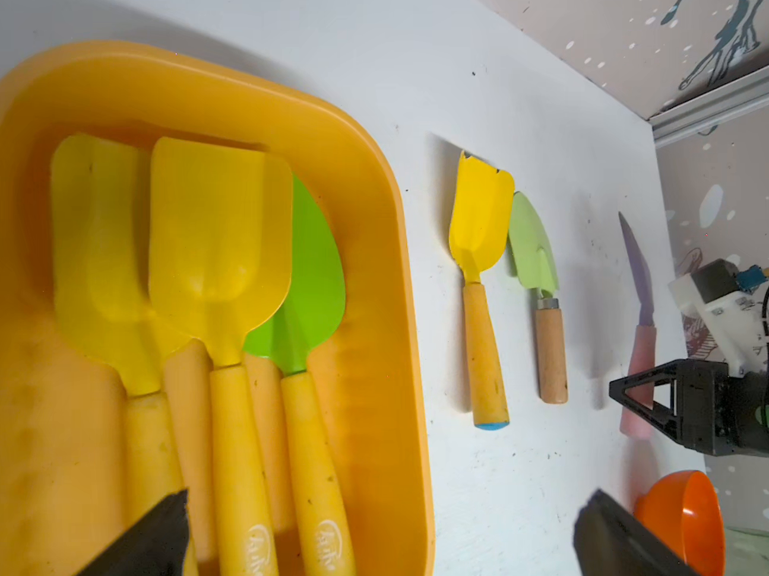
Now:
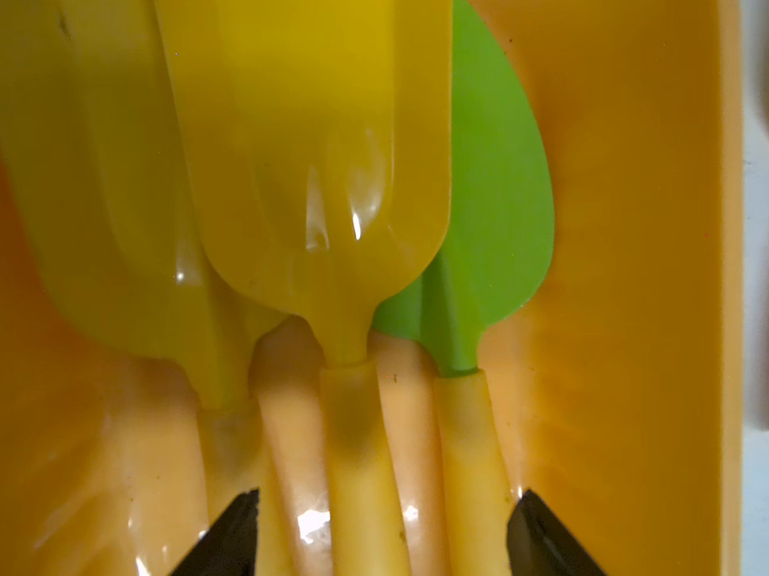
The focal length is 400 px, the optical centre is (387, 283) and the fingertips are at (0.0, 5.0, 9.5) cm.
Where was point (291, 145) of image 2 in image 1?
[203, 241]
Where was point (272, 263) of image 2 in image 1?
[185, 306]
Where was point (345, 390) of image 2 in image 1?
[227, 382]
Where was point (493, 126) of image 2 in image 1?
[311, 238]
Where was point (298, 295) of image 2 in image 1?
[199, 326]
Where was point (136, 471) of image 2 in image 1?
[57, 460]
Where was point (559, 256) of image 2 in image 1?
[348, 307]
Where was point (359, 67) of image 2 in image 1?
[244, 206]
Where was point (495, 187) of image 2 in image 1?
[313, 269]
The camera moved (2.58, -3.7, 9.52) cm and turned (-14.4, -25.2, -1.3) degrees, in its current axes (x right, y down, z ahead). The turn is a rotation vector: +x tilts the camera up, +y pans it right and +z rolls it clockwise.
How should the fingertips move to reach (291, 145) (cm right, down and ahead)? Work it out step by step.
In image 1: (203, 241)
Lens distortion: small
Corrected for the turn = (203, 241) rotated by (14.4, 25.2, 1.3) degrees = (389, 140)
Disparity in x = 389 − 291 = 98 px
Pixels from centre = 389 − 387 = 2 px
Depth = (focal length × move right − pixels from centre × move ahead) / disparity = (400 × 2.58 − 2 × 9.52) / 98 = (1032 − 19.04) / 98 = 1012.96 / 98 = 10.3 cm
Right of the camera ≈ -2.5 cm
Down from the camera ≈ -3.3 cm
Offset = (right, down, depth) − fingertips = (-2.5, -3.3, 10.3) − (0.0, 5.0, 9.5) = (-2.5, -8.3, 0.8) cm
Is that point where the fingertips would close? no
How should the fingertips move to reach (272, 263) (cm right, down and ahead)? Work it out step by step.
In image 1: (185, 306)
Lens distortion: small
Corrected for the turn = (185, 306) rotated by (14.4, 25.2, 1.3) degrees = (376, 204)
Disparity in x = 376 − 272 = 104 px
Pixels from centre = 376 − 387 = -11 px
Depth = (focal length × move right − pixels from centre × move ahead) / disparity = (400 × 2.58 − (-11) × 9.52) / 104 = (1032 − (-104.72)) / 104 = 1136.72 / 104 = 10.9 cm
Right of the camera = (x − centre x) × depth / focal length = (272 − 387) × 10.9 / 400 = -3.1 cm
Down from the camera = (y − centre y) × depth / focal length = (263 − 283) × 10.9 / 400 = -0.5 cm
Offset = (right, down, depth) − fingertips = (-3.1, -0.5, 10.9) − (0.0, 5.0, 9.5) = (-3.1, -5.5, 1.4) cm
Is that point where the fingertips would close? no
